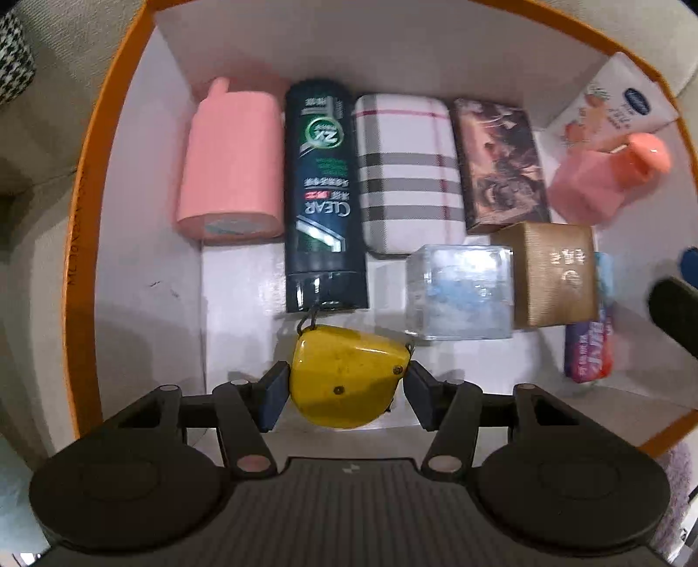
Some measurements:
- the surface at (x=496, y=53) distance from lens: 12.7 cm.
- closer to camera (the surface at (x=547, y=90) vs the surface at (x=154, y=288)): The surface at (x=154, y=288).
- depth at the surface at (x=119, y=402): 9.0 cm.
- the surface at (x=83, y=421) camera range: 6.9 cm.
- the surface at (x=75, y=261) depth value: 7.2 cm.
- the surface at (x=450, y=280) distance from lens: 14.5 cm.
- spatial distance the surface at (x=496, y=53) to the surface at (x=119, y=402): 23.3 cm.
